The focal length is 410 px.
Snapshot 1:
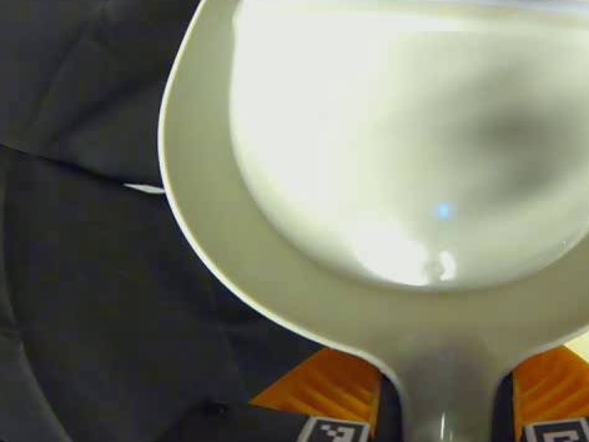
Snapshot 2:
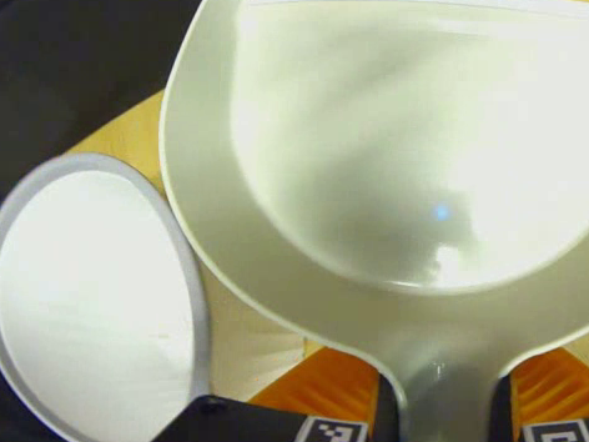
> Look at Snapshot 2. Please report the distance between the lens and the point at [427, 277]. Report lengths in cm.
14.3
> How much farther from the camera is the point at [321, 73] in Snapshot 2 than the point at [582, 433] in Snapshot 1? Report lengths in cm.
9.7
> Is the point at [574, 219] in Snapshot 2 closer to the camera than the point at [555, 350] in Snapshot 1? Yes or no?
no
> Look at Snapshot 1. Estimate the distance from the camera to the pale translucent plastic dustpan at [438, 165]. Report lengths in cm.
13.8
